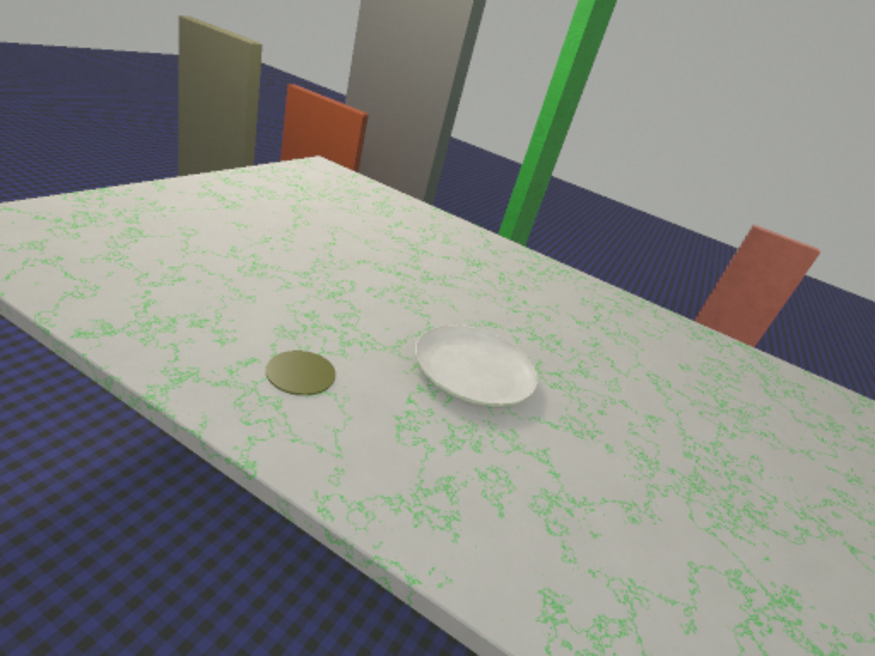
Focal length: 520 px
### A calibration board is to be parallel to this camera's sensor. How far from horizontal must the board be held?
About 59°.

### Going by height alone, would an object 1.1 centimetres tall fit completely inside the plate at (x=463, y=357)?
Yes.

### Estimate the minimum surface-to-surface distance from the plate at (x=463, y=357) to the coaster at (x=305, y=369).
About 11.9 centimetres.

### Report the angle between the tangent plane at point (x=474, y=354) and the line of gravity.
About 89°.

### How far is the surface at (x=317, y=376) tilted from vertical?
About 90°.

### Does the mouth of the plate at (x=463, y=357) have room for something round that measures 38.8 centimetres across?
No.

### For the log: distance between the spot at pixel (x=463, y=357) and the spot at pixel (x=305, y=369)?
About 25.2 centimetres.

